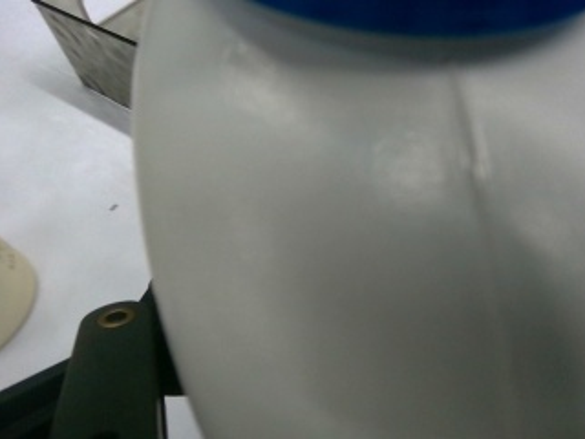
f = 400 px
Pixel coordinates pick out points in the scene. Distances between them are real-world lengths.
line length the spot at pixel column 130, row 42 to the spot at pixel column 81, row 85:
124 millimetres.
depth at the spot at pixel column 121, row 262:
250 millimetres.
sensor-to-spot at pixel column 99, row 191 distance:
280 millimetres.
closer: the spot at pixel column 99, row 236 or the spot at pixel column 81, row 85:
The spot at pixel column 99, row 236.
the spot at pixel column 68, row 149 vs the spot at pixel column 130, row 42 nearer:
The spot at pixel column 130, row 42.
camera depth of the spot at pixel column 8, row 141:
306 millimetres.
